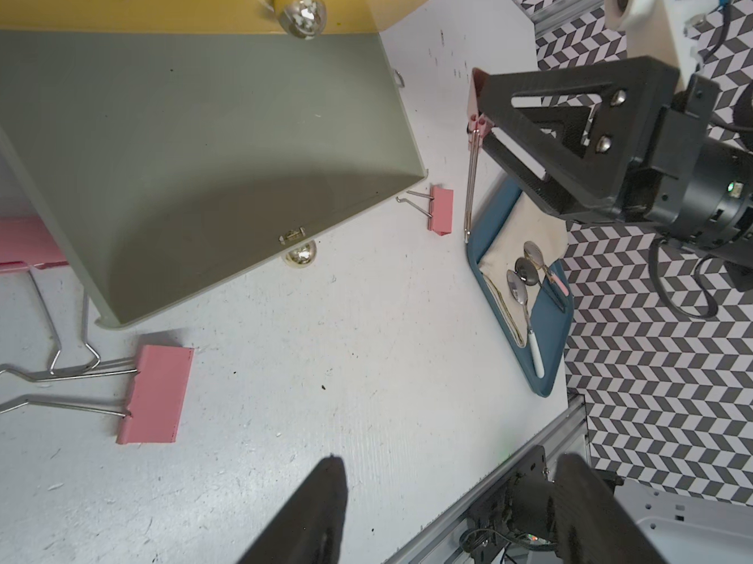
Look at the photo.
Straight-line range from the fingertips to the bottom drawer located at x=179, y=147: 8.6 in.
